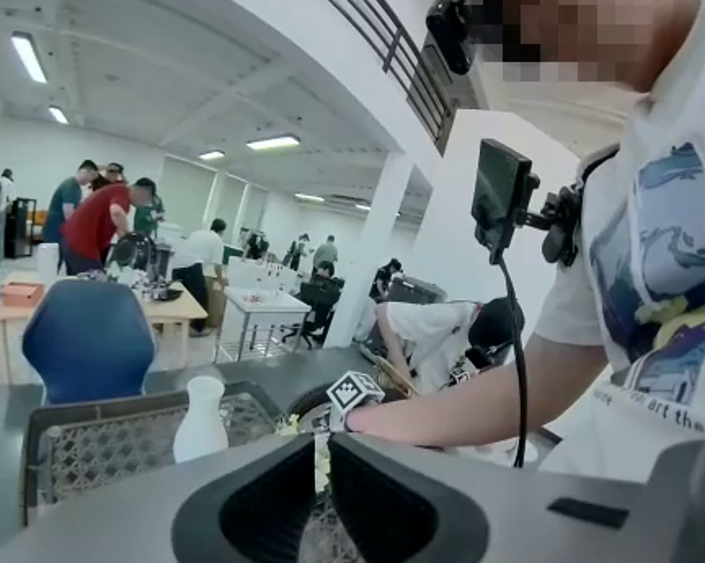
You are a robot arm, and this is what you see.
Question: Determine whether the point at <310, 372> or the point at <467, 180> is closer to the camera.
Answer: point at <310, 372>

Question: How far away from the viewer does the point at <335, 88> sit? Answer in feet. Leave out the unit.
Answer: 5.8

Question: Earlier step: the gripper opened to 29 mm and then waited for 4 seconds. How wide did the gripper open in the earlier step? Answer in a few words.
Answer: 29 mm

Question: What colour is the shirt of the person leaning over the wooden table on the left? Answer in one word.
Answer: Red

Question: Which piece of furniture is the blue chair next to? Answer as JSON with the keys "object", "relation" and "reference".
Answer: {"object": "blue chair", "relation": "next to", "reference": "wooden table"}

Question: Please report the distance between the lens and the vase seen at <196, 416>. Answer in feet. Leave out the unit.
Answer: 1.0

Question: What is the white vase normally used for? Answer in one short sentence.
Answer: It is normally used to hold flowers.

